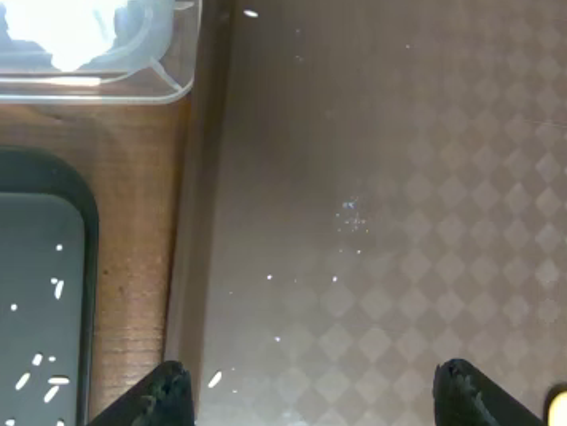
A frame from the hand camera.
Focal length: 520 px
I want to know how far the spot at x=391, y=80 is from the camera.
241 millimetres
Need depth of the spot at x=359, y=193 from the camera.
232 millimetres
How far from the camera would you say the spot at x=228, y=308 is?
215 millimetres
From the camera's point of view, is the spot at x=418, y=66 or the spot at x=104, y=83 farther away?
the spot at x=418, y=66
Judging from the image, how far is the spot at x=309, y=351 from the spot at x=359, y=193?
72 millimetres
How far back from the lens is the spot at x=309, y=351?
220 millimetres
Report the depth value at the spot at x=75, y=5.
194 millimetres
